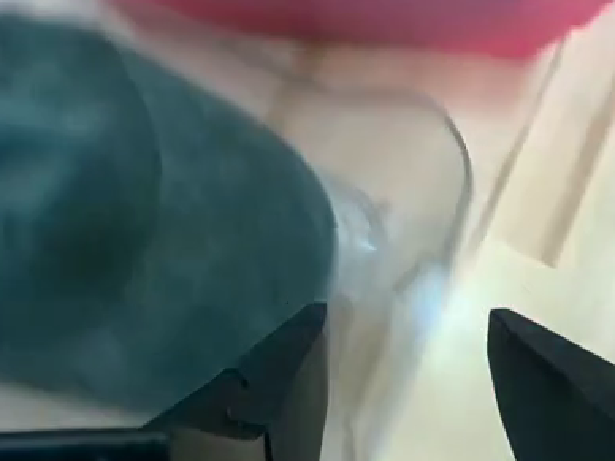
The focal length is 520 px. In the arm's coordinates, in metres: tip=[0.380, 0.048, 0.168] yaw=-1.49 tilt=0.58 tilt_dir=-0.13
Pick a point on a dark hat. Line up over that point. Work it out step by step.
Dark hat: at (49, 251)
Where the gripper would land: (348, 343)
Offset right in the image ≈ -0.103 m
Offset up in the image ≈ 0.026 m
Image right, in the arm's axes = (cos(yaw), sin(yaw)) = (cos(-1.49), sin(-1.49)) = (0.081, -0.997)
Image up, in the arm's axes = (-sin(yaw), cos(yaw)) = (0.997, 0.081)
Move = offset right · image right + offset up · image up = -0.103 · (0.081, -0.997) + 0.026 · (0.997, 0.081) = (0.018, 0.105) m
Goal = tip + move = (0.380, 0.048) + (0.018, 0.105) = (0.398, 0.153) m
Length of the move = √(0.018² + 0.105²) = 0.107 m
Lined up already (within 0.02 m)? 0.107 ≥ 0.02, so no
